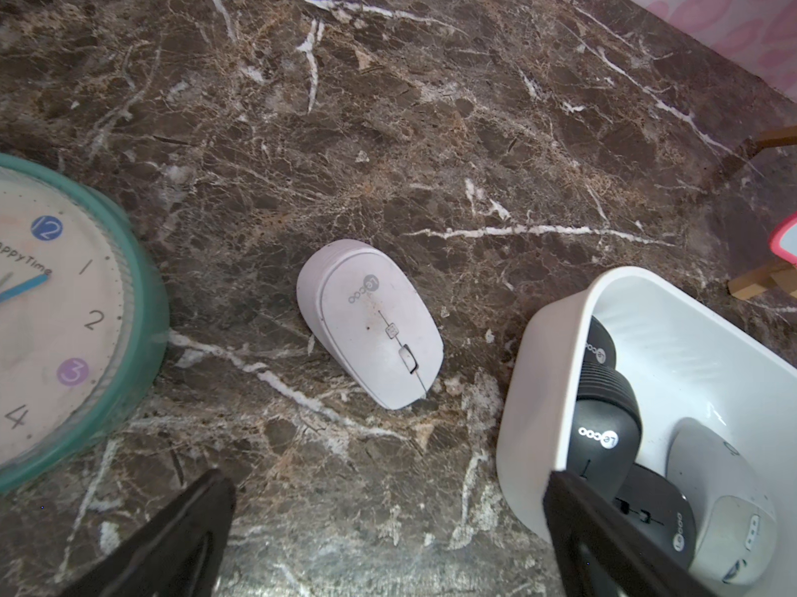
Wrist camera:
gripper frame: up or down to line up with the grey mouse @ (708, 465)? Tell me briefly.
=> Go down.
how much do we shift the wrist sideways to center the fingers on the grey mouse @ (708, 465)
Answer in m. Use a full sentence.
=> The left-right offset of the grey mouse @ (708, 465) with respect to the end effector is 0.234 metres to the right.
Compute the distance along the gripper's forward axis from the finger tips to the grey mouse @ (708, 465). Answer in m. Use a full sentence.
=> In the pointing direction, the distance still to close between the jaws and the grey mouse @ (708, 465) is 0.104 metres.
